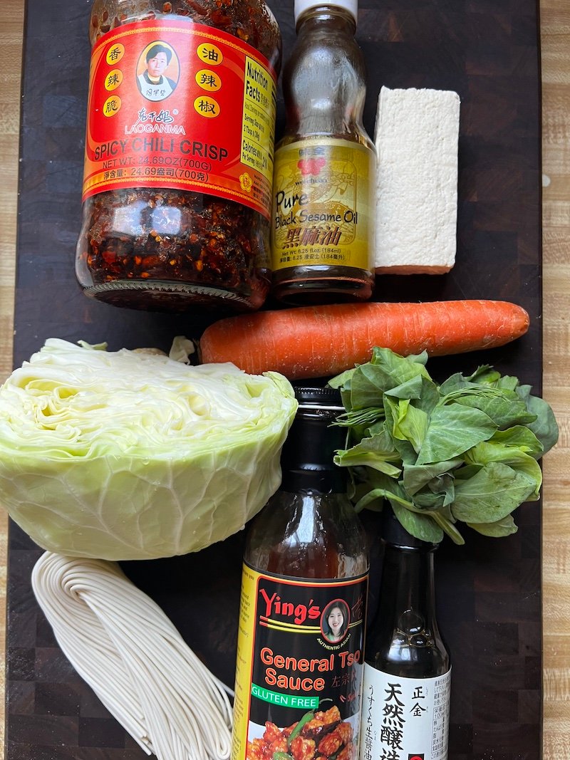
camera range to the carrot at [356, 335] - 465 millimeters
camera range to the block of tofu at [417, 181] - 462 millimeters
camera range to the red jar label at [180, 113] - 399 millimeters
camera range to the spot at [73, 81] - 485 millimeters
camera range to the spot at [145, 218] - 397 millimeters
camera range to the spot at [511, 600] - 478 millimeters
